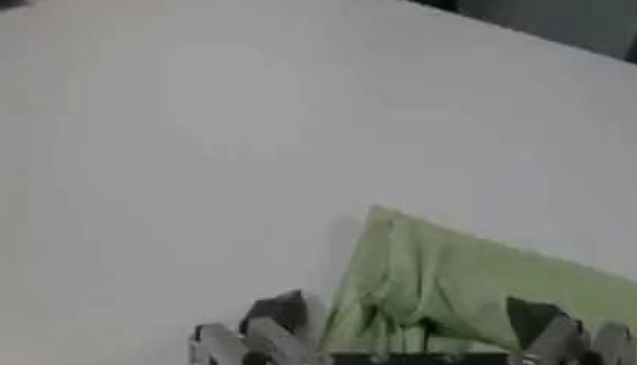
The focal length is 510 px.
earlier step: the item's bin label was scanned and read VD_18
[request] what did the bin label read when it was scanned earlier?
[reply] the bin label read VD_18.
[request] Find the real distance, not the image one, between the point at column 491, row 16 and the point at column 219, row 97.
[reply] Approximately 162.2 centimetres
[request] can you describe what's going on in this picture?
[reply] a light green piece of fabric lies partly bunched up at the lower right of a plain white surface. the dark-tipped fingers of a gripper show along the bottom edge. the rest of the surface in view looks mostly empty.
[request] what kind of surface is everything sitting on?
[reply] it's a plain, smooth white surface that looks like a tabletop.
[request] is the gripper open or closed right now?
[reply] it looks open
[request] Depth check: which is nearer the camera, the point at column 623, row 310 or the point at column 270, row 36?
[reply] The point at column 623, row 310
